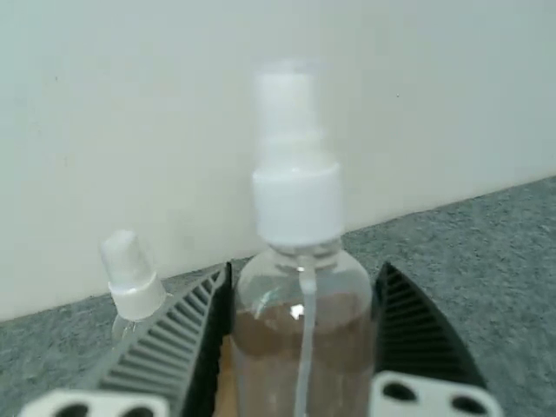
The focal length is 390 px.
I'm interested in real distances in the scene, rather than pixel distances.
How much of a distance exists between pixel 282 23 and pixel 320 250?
0.808ft

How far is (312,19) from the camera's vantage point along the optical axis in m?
0.301

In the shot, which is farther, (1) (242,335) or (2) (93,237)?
(2) (93,237)

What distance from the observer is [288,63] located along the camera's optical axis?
1.014ft

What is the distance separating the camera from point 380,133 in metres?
0.353

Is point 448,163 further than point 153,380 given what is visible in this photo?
Yes

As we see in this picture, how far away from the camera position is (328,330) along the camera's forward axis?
0.339 ft

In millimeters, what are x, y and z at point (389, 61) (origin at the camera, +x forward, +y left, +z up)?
(323, -93, 123)

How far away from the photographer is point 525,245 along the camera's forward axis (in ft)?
1.119

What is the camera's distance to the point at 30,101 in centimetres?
27.3

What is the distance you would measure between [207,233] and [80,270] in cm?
11.2

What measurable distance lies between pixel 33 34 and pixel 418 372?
298 mm

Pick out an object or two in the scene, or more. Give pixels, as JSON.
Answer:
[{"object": "clear bottle", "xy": [300, 347]}]

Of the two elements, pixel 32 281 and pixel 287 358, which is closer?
pixel 287 358

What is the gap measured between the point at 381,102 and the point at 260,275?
0.269m

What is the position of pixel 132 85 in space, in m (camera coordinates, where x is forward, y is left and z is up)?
(0.290, 0.106, 0.092)

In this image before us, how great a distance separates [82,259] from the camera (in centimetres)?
33.5

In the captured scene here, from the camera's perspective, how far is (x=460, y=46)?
329 mm
